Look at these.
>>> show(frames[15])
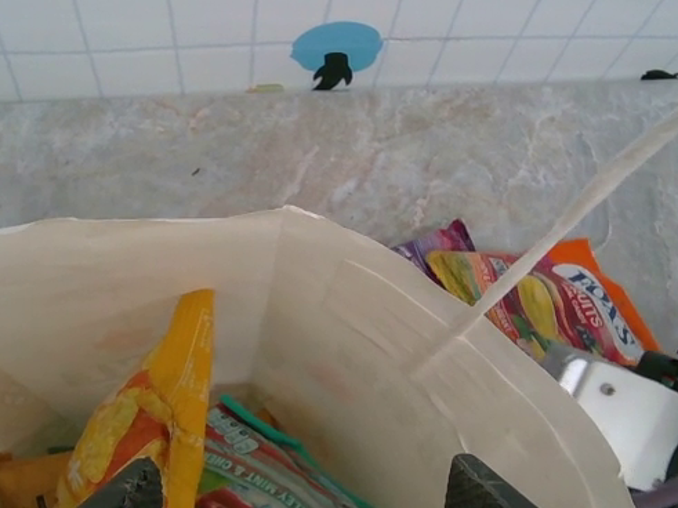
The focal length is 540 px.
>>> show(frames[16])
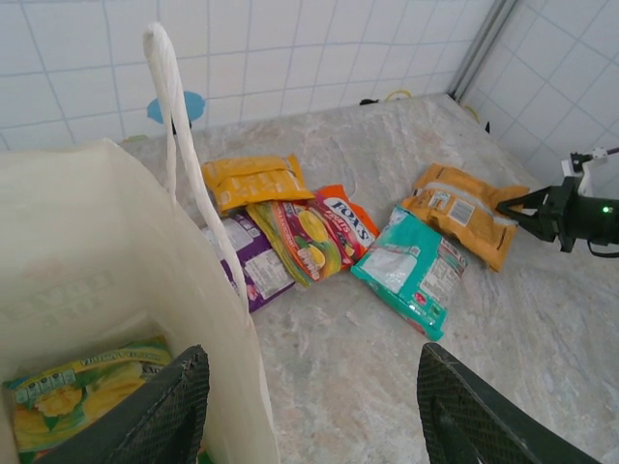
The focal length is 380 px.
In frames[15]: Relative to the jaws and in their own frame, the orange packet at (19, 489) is 13.0 centimetres to the left, 12.0 centimetres down and 11.0 centimetres forward.
